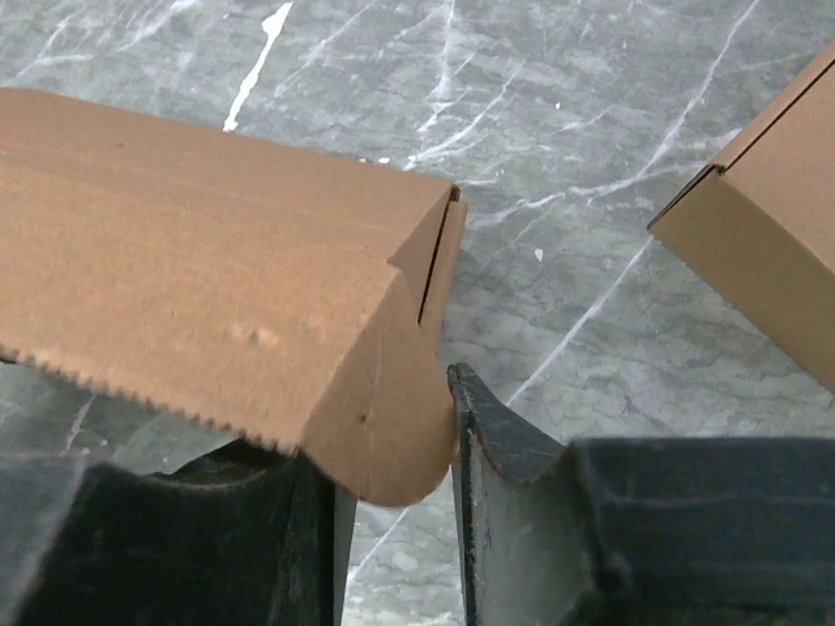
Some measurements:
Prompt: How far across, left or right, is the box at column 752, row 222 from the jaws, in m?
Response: About 0.114 meters right.

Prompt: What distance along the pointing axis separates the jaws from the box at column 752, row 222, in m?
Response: The box at column 752, row 222: 0.052 meters.

